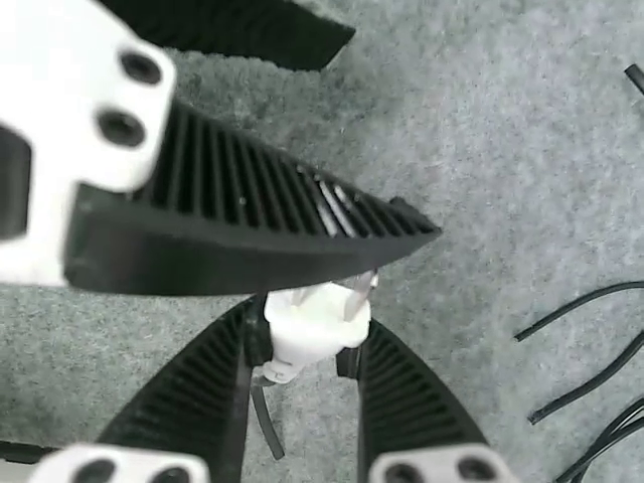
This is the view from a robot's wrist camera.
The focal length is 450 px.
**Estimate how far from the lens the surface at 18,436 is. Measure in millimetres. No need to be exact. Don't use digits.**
two hundred ten millimetres

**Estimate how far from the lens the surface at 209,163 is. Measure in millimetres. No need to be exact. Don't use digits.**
sixty-six millimetres

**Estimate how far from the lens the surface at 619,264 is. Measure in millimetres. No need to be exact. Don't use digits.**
two hundred forty-two millimetres

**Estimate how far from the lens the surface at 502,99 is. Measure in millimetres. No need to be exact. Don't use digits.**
two hundred seven millimetres

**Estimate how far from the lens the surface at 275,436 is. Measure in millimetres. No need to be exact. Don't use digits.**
two hundred thirty-two millimetres

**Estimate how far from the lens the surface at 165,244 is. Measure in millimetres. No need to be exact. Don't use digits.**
fifty-six millimetres

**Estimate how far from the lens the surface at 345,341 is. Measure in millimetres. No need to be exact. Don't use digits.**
one hundred twelve millimetres

